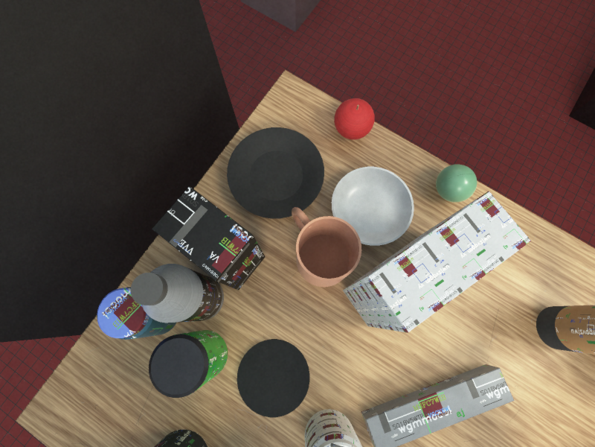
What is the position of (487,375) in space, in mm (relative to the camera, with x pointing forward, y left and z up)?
(476, -247, -197)

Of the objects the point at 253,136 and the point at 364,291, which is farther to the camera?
the point at 253,136

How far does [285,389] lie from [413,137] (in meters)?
1.303

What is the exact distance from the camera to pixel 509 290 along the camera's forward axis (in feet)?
1.768

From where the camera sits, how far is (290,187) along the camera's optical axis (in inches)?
22.59

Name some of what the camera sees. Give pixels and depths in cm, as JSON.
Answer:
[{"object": "plate", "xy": [275, 172], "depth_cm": 58.0}, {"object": "bottle", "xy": [177, 294], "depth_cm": 37.1}, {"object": "mug", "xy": [326, 249], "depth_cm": 55.0}, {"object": "box", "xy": [210, 239], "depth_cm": 39.7}]

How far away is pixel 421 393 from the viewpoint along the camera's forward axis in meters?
0.486

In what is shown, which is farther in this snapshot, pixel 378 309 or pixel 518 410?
pixel 518 410

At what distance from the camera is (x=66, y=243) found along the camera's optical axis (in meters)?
0.673

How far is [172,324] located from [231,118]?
2.050ft

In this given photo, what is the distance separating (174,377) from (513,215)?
52.8cm

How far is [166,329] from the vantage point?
1.637ft

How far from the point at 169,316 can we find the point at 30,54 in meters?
0.349

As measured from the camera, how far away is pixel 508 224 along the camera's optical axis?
35.8 cm

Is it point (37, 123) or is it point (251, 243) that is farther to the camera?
point (37, 123)

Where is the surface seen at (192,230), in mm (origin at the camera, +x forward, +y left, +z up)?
(399, 115, -8)

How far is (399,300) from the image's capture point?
34.1 cm

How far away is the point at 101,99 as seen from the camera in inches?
21.99
